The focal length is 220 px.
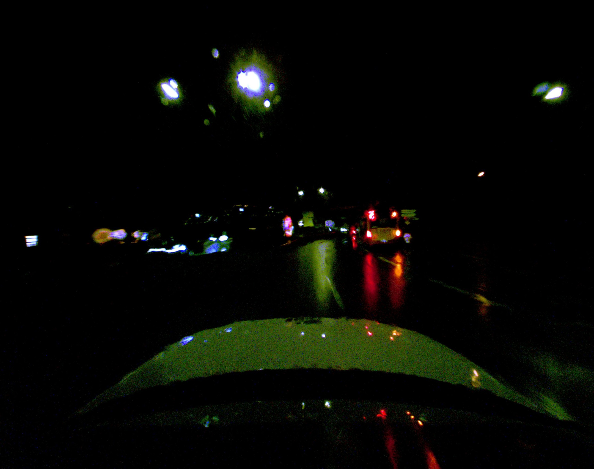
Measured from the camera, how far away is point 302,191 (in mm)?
45732

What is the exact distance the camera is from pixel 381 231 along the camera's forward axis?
710 inches

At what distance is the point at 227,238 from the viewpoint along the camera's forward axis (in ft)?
94.1

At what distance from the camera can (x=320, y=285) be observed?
20.8 feet

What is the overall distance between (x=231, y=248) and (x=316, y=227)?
27915 mm

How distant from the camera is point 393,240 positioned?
17869 mm

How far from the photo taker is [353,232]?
2201 inches

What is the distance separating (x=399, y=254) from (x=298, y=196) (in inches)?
1210

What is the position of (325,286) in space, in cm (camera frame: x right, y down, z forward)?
(69, 146, 621)

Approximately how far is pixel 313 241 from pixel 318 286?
39866 millimetres

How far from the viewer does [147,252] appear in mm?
19458

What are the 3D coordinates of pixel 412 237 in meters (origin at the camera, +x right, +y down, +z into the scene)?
(10.70, 0.43, 21.44)

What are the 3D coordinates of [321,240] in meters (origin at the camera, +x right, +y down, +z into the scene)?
(4.12, 1.44, 45.99)

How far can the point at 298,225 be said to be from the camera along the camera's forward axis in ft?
153

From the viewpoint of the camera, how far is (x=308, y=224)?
4630 centimetres
